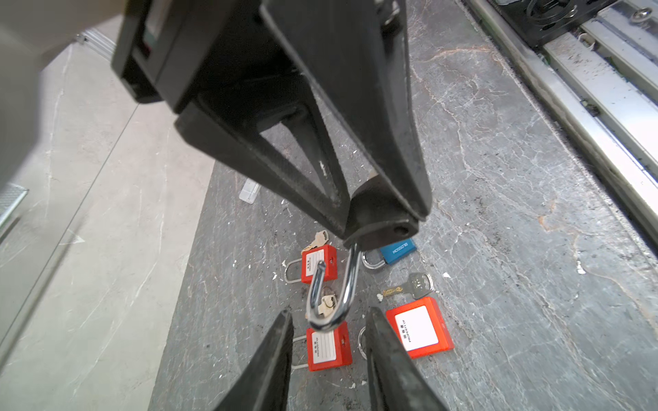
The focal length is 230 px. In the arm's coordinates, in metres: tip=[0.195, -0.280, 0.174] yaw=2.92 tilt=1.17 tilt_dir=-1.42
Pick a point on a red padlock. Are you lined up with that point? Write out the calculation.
Red padlock: pixel (416, 321)
Spot straight below the gripper: (439, 339)
Offset right in the image: about -0.016 m
Offset up in the image: about 0.013 m
Image right, in the arm's axes = (cos(yaw), sin(yaw)) = (cos(2.92), sin(2.92)) = (-0.976, 0.220)
Image up, in the arm's axes = (-sin(yaw), cos(yaw)) = (-0.220, -0.976)
Move = offset right * image right + offset up * image up = -0.016 * (-0.976, 0.220) + 0.013 * (-0.220, -0.976) = (0.013, -0.016) m
New position = tip + move = (0.195, -0.280) + (0.013, -0.016) = (0.208, -0.296) m
Distance to move = sqrt(0.013^2 + (-0.016)^2) = 0.021 m
Lined up (within 0.02 m)? 0.021 >= 0.02, so no
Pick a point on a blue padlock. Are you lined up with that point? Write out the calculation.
Blue padlock: pixel (394, 256)
Spot straight below the gripper: (439, 339)
Offset right in the image: about -0.030 m
Offset up in the image: about 0.072 m
Image right, in the arm's axes = (cos(yaw), sin(yaw)) = (cos(2.92), sin(2.92)) = (-0.976, 0.220)
Image up, in the arm's axes = (-sin(yaw), cos(yaw)) = (-0.220, -0.976)
Move = offset right * image right + offset up * image up = -0.030 * (-0.976, 0.220) + 0.072 * (-0.220, -0.976) = (0.013, -0.077) m
New position = tip + move = (0.195, -0.280) + (0.013, -0.077) = (0.208, -0.357) m
Distance to move = sqrt(0.013^2 + (-0.077)^2) = 0.078 m
Lined up (within 0.02 m)? 0.078 >= 0.02, so no
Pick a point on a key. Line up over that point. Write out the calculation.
Key: pixel (414, 287)
Spot straight below the gripper: (439, 339)
Offset right in the image: about -0.018 m
Offset up in the image: about 0.043 m
Image right, in the arm's axes = (cos(yaw), sin(yaw)) = (cos(2.92), sin(2.92)) = (-0.976, 0.220)
Image up, in the arm's axes = (-sin(yaw), cos(yaw)) = (-0.220, -0.976)
Move = offset right * image right + offset up * image up = -0.018 * (-0.976, 0.220) + 0.043 * (-0.220, -0.976) = (0.008, -0.046) m
New position = tip + move = (0.195, -0.280) + (0.008, -0.046) = (0.203, -0.326) m
Distance to move = sqrt(0.008^2 + (-0.046)^2) = 0.047 m
Lined up already (within 0.02 m)? 0.047 >= 0.02, so no
